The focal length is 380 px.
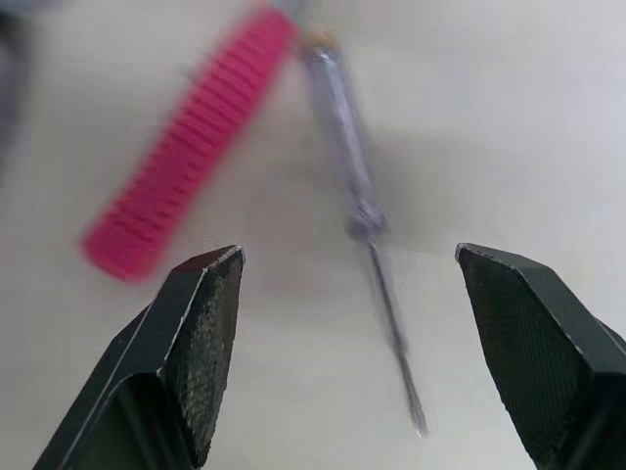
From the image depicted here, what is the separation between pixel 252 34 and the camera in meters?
0.127

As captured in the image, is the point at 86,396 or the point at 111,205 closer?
the point at 86,396

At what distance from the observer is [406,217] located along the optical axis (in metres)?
0.125

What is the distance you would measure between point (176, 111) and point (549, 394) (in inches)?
5.33

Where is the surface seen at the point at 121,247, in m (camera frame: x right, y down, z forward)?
(-0.064, 0.003, 0.127)

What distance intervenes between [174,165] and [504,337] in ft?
0.357

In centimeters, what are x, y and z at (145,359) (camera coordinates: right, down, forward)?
(-2.5, 1.8, 5.7)

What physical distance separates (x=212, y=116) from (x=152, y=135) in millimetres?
25

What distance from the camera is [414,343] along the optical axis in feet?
0.392

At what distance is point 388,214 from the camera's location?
0.413 feet

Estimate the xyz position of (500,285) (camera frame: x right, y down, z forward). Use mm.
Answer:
(39, 10, 78)

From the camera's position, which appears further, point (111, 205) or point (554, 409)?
point (111, 205)

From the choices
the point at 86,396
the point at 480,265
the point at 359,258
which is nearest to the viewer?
the point at 86,396

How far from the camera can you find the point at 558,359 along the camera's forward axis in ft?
0.201

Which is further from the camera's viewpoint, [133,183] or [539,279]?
[133,183]

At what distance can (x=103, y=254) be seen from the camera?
128 mm

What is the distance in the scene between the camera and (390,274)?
0.123 m

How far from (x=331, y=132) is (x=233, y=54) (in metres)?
0.042

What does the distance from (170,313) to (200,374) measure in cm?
1.3

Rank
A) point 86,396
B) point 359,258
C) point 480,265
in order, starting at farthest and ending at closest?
1. point 359,258
2. point 480,265
3. point 86,396

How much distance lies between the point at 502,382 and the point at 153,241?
11.0 centimetres

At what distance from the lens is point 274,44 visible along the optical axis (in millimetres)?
132

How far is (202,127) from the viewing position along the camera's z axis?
0.426 feet
